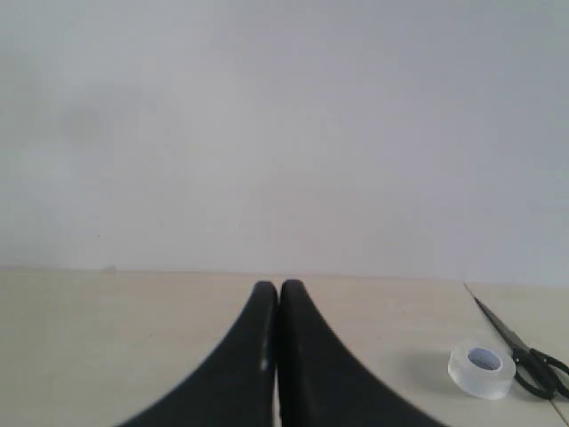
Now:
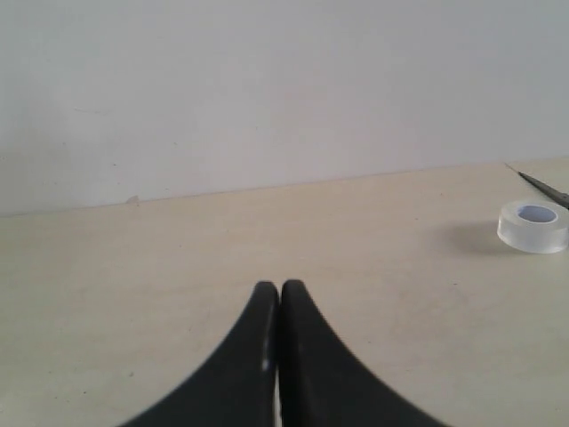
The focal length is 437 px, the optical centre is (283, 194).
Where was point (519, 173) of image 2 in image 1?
[476, 298]
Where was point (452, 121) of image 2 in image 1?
[423, 240]
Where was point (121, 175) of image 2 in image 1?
[105, 244]
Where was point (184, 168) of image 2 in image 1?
[168, 245]
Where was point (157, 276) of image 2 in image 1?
[128, 369]
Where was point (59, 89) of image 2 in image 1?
[61, 160]
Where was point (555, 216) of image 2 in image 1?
[499, 364]
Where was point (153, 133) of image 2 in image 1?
[144, 211]
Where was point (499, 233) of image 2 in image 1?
[449, 370]
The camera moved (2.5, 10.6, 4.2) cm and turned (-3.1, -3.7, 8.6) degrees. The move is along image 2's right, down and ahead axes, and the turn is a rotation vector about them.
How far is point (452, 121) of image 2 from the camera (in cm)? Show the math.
In image 1: (423, 240)
Lens distortion: small
Without the rotation = (423, 240) rotated by (3.1, 3.7, -8.6) degrees = (458, 193)
Shift in y = 193 - 121 = 72 px
Pixels from centre = 193 - 194 = -1 px
Depth = (focal length × move down - pixels from centre × move ahead) / shift = (437 × 10.6 - (-1) × 4.2) / 72 = (4632.2 - (-4.2)) / 72 = 4636.4 / 72 = 64.4 cm
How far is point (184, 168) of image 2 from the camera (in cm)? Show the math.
In image 1: (168, 245)
Lens distortion: small
Without the rotation = (168, 245) rotated by (3.1, 3.7, -8.6) degrees = (205, 235)
Shift in y = 235 - 168 = 67 px
Pixels from centre = 235 - 194 = 41 px
Depth = (focal length × move down - pixels from centre × move ahead) / shift = (437 × 10.6 - 41 × 4.2) / 67 = (4632.2 - 172.2) / 67 = 4460 / 67 = 66.6 cm
